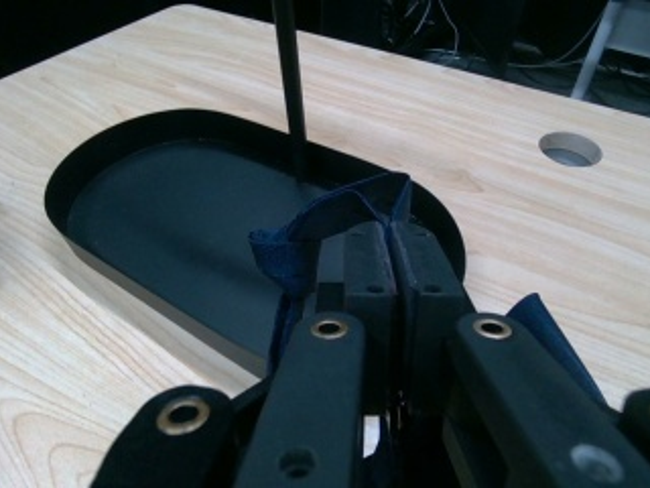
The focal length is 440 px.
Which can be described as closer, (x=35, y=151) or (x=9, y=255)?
(x=9, y=255)

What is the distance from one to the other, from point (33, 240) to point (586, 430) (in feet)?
1.16

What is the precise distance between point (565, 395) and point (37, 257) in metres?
0.34

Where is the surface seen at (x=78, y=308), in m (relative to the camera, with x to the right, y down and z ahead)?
(-0.148, 0.039, 0.273)

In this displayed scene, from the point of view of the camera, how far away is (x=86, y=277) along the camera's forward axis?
0.949 ft

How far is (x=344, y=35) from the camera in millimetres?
1603

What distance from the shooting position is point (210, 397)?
63 millimetres

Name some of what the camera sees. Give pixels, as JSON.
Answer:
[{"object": "dark blue strap", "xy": [326, 218]}]

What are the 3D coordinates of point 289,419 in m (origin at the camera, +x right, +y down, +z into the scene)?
(-0.004, 0.022, 0.054)

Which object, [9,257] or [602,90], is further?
[602,90]

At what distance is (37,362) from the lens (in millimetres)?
249

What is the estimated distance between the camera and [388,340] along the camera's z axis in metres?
0.08

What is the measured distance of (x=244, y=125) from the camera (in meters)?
0.35

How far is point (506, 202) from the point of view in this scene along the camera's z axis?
313 millimetres

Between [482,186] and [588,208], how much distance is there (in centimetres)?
7.5

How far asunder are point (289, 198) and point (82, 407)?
180 mm

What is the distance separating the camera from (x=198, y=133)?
1.243ft

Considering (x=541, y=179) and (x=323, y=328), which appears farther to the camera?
(x=541, y=179)
